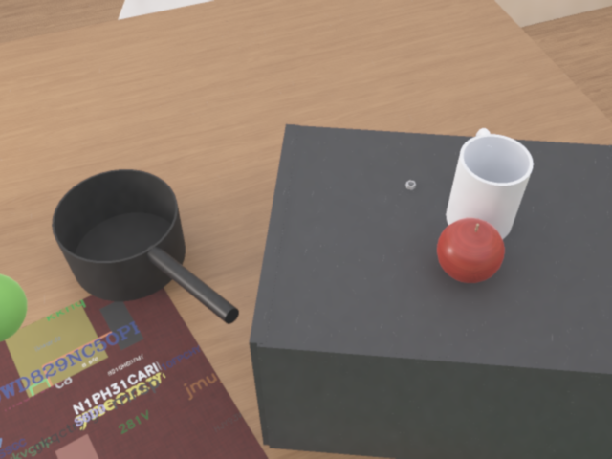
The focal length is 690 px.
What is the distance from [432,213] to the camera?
751mm

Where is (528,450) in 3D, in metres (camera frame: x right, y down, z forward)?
(0.253, 0.252, 0.778)

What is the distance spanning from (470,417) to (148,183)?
567 mm

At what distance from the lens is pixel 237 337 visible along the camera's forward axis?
3.084ft

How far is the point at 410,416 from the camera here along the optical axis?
2.415 ft

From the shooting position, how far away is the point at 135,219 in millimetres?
1067

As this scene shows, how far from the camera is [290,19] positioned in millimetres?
1407

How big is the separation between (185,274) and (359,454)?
1.011 feet

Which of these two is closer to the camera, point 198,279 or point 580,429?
point 580,429

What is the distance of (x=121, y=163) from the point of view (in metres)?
1.149

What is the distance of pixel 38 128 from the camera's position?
120.4 centimetres

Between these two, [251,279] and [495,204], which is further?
[251,279]

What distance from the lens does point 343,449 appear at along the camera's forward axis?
825mm

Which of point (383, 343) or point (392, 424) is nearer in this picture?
point (383, 343)

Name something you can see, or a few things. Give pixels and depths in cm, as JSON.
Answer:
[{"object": "pot", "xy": [125, 230], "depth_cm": 105.3}, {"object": "mug", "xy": [493, 167], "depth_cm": 72.8}]

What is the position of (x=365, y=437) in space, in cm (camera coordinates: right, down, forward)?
(6.9, 23.9, 79.0)

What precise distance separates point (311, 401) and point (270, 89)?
2.295ft

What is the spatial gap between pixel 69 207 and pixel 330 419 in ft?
1.622
